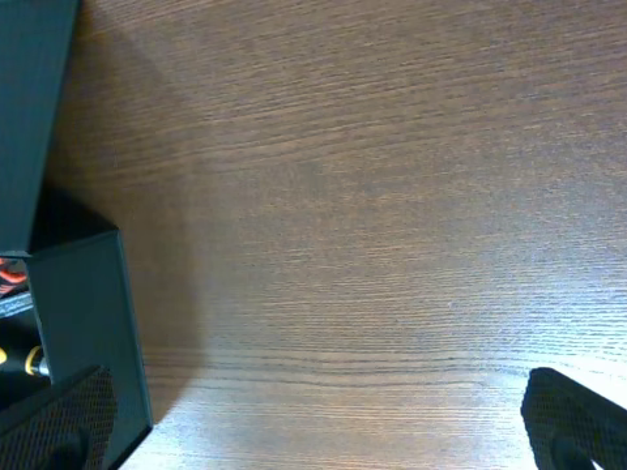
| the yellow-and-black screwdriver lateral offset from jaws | 0.26 m to the left |
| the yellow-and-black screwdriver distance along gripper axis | 0.20 m |
